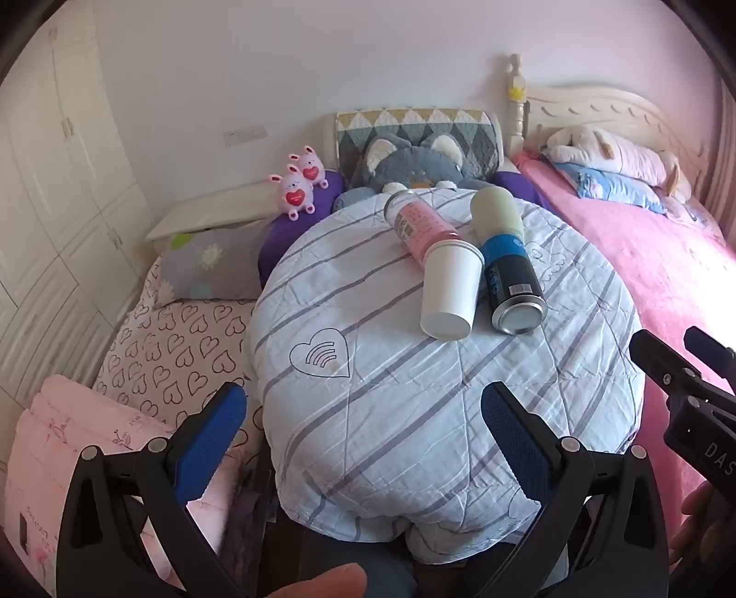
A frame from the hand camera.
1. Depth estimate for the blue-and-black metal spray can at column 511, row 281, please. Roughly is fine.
About 26 cm.
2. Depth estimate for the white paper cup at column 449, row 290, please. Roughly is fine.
About 27 cm.
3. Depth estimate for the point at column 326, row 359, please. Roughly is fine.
About 29 cm.
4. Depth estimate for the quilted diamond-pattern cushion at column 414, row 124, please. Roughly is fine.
About 96 cm.
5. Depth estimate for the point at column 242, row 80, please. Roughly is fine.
About 96 cm.
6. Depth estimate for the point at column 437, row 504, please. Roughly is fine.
About 18 cm.
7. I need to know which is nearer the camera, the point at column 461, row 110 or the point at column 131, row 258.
The point at column 461, row 110 is closer to the camera.
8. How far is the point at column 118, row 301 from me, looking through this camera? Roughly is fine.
The camera is 130 cm from the point at column 118, row 301.
